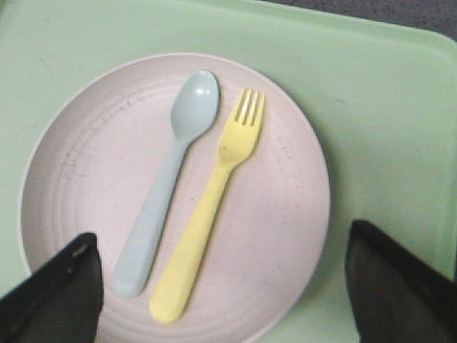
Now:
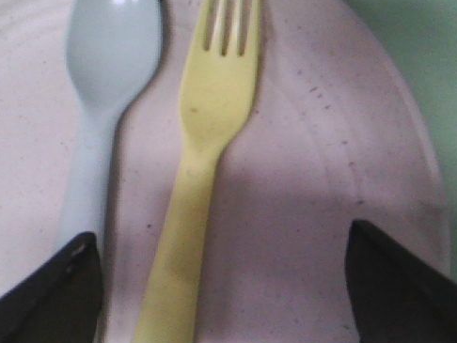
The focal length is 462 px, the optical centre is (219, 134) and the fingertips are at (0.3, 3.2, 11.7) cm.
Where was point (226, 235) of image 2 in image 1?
[228, 211]
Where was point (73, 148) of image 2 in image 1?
[164, 155]
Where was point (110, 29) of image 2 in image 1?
[193, 104]
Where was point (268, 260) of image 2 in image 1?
[247, 227]
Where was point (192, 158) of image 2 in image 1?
[219, 169]
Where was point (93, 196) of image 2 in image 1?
[169, 178]
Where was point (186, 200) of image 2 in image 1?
[212, 188]
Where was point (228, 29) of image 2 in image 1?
[248, 113]
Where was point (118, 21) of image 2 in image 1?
[197, 101]
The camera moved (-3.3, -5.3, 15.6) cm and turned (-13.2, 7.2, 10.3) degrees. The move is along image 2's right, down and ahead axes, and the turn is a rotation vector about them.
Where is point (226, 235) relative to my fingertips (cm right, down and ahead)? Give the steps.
In image 1: (228, 211)
Lens distortion: small
With the camera's turn undone = (228, 211) rotated by (13.2, -7.2, -10.3) degrees = (174, 107)
Disparity in y = 107 - 235 = -128 px
Pixels from centre = 107 - 134 = -27 px
Depth = (focal length × move down - pixels from centre × move ahead) / disparity = (462 × (-5.3) - (-27) × 15.6) / (-128) = (-2448.6 - (-421.2)) / (-128) = -2027.4 / (-128) = 15.8 cm
Right of the camera = (x - centre x) × depth / focal length = (226 - 219) × 15.8 / 462 = 0.2 cm
Down from the camera = (y - centre y) × depth / focal length = (235 - 134) × 15.8 / 462 = 3.5 cm
Offset = (right, down, depth) - fingertips = (0.2, 3.5, 15.8) - (0.3, 3.2, 11.7) = (-0.1, 0.3, 4.1) cm
If I closed now, would that point be between the fingertips? no
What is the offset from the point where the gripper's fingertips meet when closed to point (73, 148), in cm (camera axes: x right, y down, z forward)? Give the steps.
In image 1: (164, 155)
Lens distortion: small
With the camera's turn undone = (164, 155) rotated by (13.2, -7.2, -10.3) degrees = (98, 63)
Disparity in y = 63 - 148 = -85 px
Pixels from centre = 63 - 134 = -71 px
Depth = (focal length × move down - pixels from centre × move ahead) / disparity = (462 × (-5.3) - (-71) × 15.6) / (-85) = (-2448.6 - (-1107.6)) / (-85) = -1341 / (-85) = 15.8 cm
Right of the camera = (x - centre x) × depth / focal length = (73 - 219) × 15.8 / 462 = -5.0 cm
Down from the camera = (y - centre y) × depth / focal length = (148 - 134) × 15.8 / 462 = 0.5 cm
Offset = (right, down, depth) - fingertips = (-5.0, 0.5, 15.8) - (0.3, 3.2, 11.7) = (-5.3, -2.7, 4.1) cm
If I closed now, would that point be between the fingertips? no
